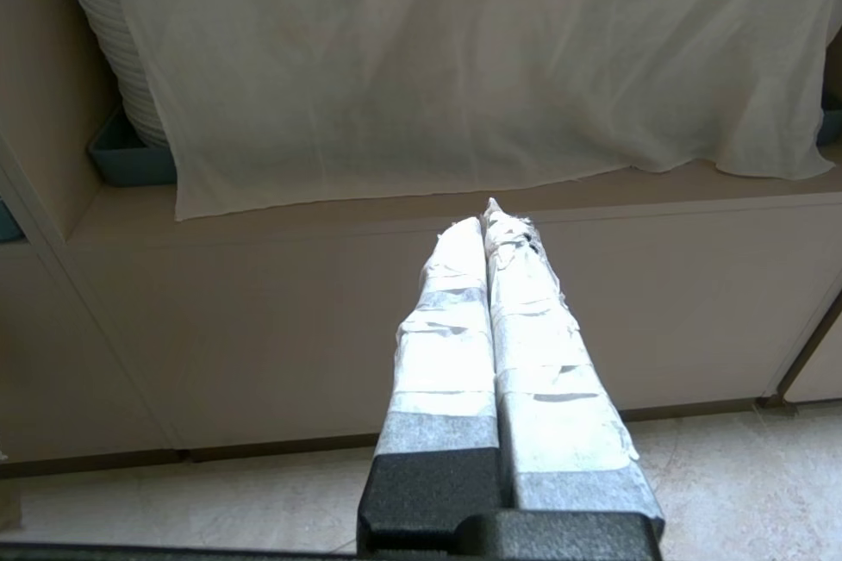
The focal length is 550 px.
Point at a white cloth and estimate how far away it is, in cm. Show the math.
Location: (369, 72)
Endpoints: (149, 84), (820, 84)
Span in the image = 820 − 149 = 671 px
Real span ≈ 64.6 cm
Depth = focal length × real span / span in the image = 550 × 64.6 / 671 = 53.0 cm
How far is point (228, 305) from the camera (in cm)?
58.6
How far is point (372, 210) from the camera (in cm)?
54.6
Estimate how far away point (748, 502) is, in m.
0.731
